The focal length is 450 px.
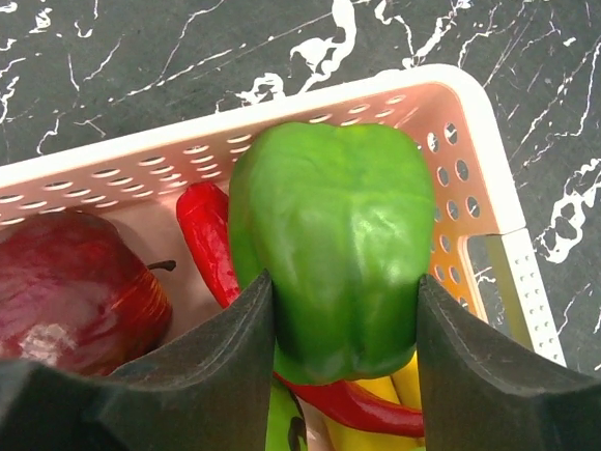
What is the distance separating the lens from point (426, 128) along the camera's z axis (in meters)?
0.182

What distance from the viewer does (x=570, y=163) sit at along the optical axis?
0.245 meters

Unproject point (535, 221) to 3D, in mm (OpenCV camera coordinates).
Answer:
(134, -2, 242)

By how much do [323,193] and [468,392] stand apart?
0.073 metres

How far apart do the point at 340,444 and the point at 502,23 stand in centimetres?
23.7

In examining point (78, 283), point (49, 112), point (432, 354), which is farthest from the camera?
point (49, 112)

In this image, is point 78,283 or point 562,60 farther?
point 562,60

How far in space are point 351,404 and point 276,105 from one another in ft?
0.379

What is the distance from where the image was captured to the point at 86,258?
160mm

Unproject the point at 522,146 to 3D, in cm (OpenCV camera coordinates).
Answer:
(12.7, -4.5, 24.2)

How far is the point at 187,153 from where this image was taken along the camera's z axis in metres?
0.159

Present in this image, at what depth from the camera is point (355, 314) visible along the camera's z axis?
128 mm

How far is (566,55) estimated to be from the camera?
246 millimetres

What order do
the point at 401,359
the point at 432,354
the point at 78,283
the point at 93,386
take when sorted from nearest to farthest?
the point at 93,386 < the point at 432,354 < the point at 401,359 < the point at 78,283

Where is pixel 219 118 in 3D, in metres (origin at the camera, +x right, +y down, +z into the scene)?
(-0.025, -0.034, 0.146)

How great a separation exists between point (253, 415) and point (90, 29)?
202 mm

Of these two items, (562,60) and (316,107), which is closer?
(316,107)

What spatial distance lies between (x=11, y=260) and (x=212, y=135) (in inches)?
2.96

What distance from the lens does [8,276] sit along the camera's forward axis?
15.1cm

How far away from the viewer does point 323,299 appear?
12.6cm

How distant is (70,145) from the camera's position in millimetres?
221

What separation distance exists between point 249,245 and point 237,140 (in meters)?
0.040

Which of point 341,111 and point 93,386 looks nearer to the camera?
point 93,386
